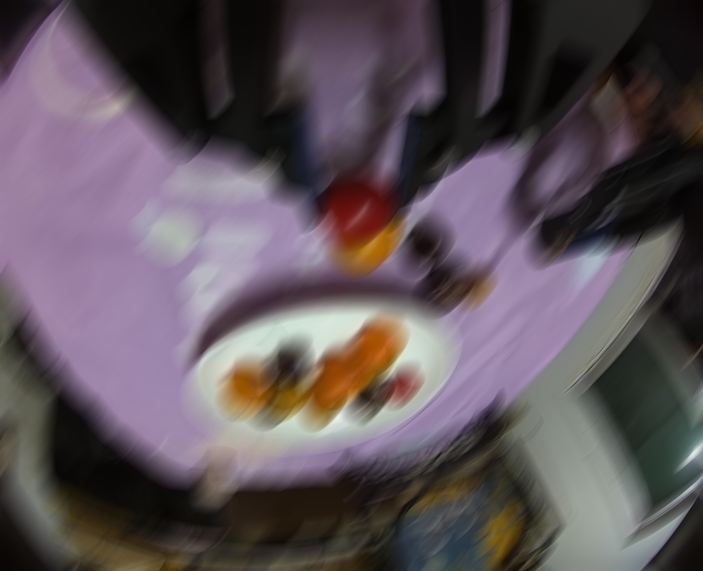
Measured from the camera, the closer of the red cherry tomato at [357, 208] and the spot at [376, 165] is the red cherry tomato at [357, 208].
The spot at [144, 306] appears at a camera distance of 160 mm.
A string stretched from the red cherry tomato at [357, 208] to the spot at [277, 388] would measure 184 mm.
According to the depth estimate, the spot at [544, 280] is 260 mm from the camera.
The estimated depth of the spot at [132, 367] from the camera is 191 mm.
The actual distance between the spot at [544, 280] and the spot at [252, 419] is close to 376 mm.
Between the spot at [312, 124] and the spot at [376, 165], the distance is 46 mm.
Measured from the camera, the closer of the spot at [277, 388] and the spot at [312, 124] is the spot at [312, 124].
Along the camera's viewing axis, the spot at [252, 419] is 269 mm out.
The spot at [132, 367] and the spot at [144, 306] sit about 95 mm from each other.
